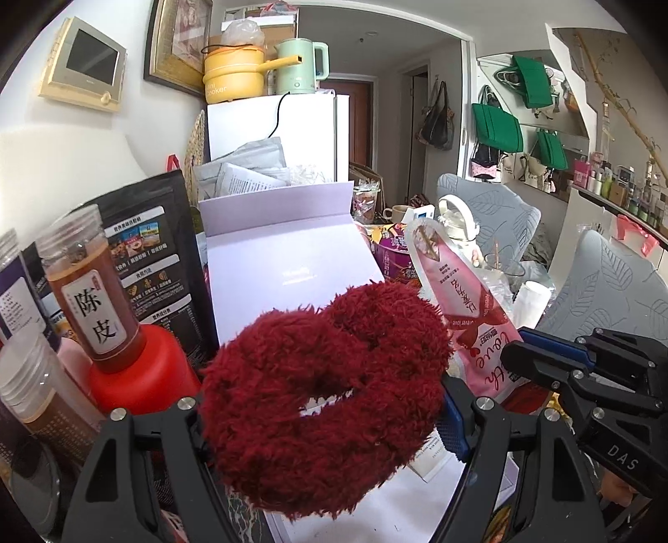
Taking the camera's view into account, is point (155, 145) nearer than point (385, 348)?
No

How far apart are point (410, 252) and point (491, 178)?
76.41 inches

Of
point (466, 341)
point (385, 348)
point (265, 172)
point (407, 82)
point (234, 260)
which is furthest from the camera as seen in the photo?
point (407, 82)

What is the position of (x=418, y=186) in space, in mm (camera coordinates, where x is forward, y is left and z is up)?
(2749, -1003, 1132)

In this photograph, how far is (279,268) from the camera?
12.68 inches

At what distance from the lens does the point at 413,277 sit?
46.1 cm

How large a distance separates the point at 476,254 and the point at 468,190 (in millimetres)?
405

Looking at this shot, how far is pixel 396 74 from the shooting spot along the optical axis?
2359 millimetres

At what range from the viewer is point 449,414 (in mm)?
73

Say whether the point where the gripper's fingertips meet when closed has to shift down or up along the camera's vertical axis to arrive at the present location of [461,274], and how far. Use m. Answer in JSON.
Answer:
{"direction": "up", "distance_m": 0.040}

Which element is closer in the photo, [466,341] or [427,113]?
[466,341]

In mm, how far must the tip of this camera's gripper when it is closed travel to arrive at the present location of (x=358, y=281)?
209

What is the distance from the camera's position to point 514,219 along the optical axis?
1.772ft

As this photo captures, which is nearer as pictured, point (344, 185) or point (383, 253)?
point (344, 185)

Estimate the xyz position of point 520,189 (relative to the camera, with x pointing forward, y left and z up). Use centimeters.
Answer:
(171.5, -166.3, 82.4)

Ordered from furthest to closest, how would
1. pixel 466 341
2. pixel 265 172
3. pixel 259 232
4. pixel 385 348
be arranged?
pixel 265 172 > pixel 259 232 > pixel 466 341 > pixel 385 348

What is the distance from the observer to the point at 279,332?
0.245 ft

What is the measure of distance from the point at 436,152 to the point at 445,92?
580 millimetres

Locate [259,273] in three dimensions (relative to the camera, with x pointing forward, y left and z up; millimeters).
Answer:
(313, 92, 12)

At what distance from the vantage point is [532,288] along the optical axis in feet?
0.935

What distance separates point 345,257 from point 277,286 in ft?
0.336

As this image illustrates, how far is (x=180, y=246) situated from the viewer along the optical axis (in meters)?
0.239

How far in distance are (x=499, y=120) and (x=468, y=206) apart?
1286 mm

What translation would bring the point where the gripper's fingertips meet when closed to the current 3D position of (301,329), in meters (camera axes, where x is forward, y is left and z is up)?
(-0.053, 0.009, 0.020)

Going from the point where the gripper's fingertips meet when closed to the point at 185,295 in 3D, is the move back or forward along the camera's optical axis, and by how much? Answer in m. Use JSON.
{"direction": "forward", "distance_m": 0.122}

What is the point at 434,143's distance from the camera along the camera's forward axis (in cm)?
180.5

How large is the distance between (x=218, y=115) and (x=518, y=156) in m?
2.286
